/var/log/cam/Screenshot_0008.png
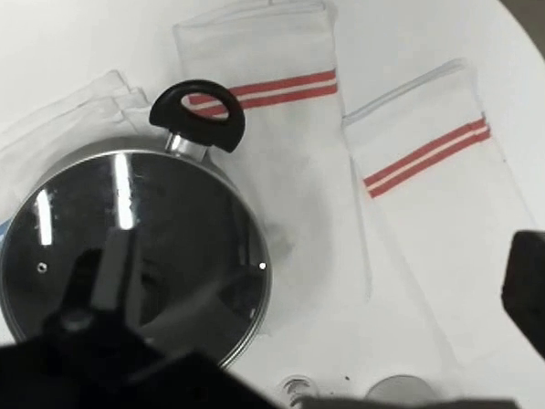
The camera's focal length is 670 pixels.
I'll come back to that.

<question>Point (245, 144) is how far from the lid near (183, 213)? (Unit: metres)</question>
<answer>0.116</answer>
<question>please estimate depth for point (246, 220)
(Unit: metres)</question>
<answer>0.628</answer>
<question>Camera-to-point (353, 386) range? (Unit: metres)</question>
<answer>0.808</answer>
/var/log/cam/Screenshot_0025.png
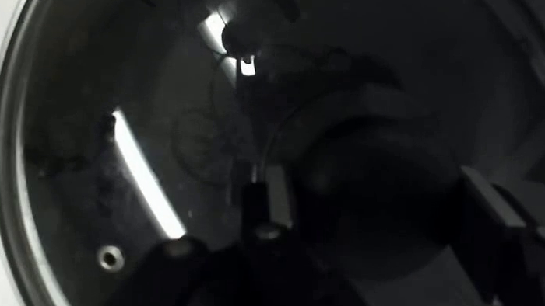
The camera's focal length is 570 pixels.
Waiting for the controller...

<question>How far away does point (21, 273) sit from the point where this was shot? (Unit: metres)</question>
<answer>0.217</answer>
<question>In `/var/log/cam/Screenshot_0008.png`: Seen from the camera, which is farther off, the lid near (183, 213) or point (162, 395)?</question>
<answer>lid near (183, 213)</answer>
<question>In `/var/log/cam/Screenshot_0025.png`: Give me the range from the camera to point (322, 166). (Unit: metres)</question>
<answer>0.158</answer>
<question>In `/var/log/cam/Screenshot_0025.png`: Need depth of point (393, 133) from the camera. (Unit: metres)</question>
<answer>0.158</answer>
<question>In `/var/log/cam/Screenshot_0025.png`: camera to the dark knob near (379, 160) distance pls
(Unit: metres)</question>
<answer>0.156</answer>
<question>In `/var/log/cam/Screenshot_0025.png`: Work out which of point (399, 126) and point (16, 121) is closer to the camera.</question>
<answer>point (399, 126)</answer>
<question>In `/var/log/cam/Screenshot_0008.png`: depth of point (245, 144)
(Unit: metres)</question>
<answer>0.701</answer>
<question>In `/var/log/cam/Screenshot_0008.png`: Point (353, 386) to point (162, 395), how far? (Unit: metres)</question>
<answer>0.749</answer>
